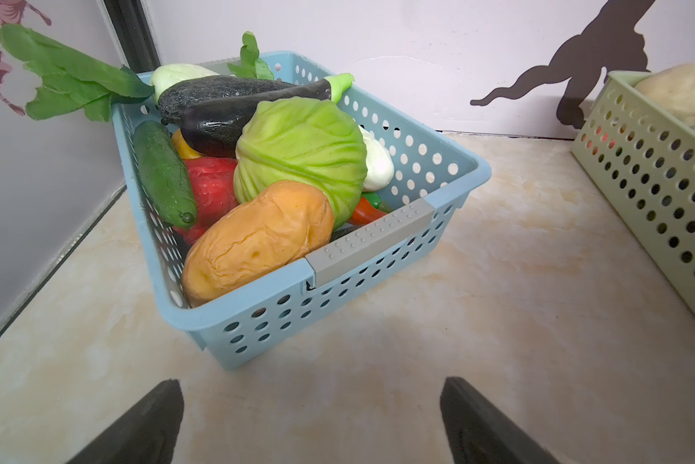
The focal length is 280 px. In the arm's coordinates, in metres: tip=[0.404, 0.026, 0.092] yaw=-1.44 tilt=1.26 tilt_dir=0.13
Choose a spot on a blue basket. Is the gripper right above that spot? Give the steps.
Blue basket: at (327, 274)
Going straight down, the gripper lands at: (307, 452)
Gap right in the image ~ 0.011 m
Gap up in the image ~ 0.053 m
Image right, in the arm's axes = (cos(yaw), sin(yaw)) = (cos(-1.44), sin(-1.44)) = (0.130, -0.991)
Image up, in the arm's axes = (-sin(yaw), cos(yaw)) = (0.991, 0.130)
Move = gap right * image right + gap up * image up = 0.011 * (0.130, -0.991) + 0.053 * (0.991, 0.130) = (0.054, -0.004) m
New position = tip + move = (0.404, 0.026) + (0.054, -0.004) = (0.458, 0.022) m
Length of the move = sqrt(0.054**2 + (-0.004)**2) = 0.054 m
Lined up (within 0.02 m)? 0.054 >= 0.02, so no
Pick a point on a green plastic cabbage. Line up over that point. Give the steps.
Green plastic cabbage: at (300, 142)
Going straight down, the gripper lands at: (307, 452)
Gap right in the image ~ -0.003 m
Gap up in the image ~ 0.132 m
Image right, in the arm's axes = (cos(yaw), sin(yaw)) = (cos(-1.44), sin(-1.44)) = (0.130, -0.991)
Image up, in the arm's axes = (-sin(yaw), cos(yaw)) = (0.991, 0.130)
Move = gap right * image right + gap up * image up = -0.003 * (0.130, -0.991) + 0.132 * (0.991, 0.130) = (0.130, 0.020) m
New position = tip + move = (0.404, 0.026) + (0.130, 0.020) = (0.534, 0.046) m
Length of the move = sqrt(0.130**2 + 0.020**2) = 0.132 m
Lined up to begin with (within 0.02 m)? 0.132 >= 0.02, so no
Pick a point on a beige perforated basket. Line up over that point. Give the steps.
Beige perforated basket: at (632, 128)
Going straight down, the gripper lands at: (307, 452)
Gap right in the image ~ 0.319 m
Gap up in the image ~ 0.226 m
Image right, in the arm's axes = (cos(yaw), sin(yaw)) = (cos(-1.44), sin(-1.44)) = (0.130, -0.991)
Image up, in the arm's axes = (-sin(yaw), cos(yaw)) = (0.991, 0.130)
Move = gap right * image right + gap up * image up = 0.319 * (0.130, -0.991) + 0.226 * (0.991, 0.130) = (0.265, -0.287) m
New position = tip + move = (0.404, 0.026) + (0.265, -0.287) = (0.669, -0.261) m
Length of the move = sqrt(0.265**2 + (-0.287)**2) = 0.391 m
Lined up to begin with (within 0.02 m)? 0.391 >= 0.02, so no
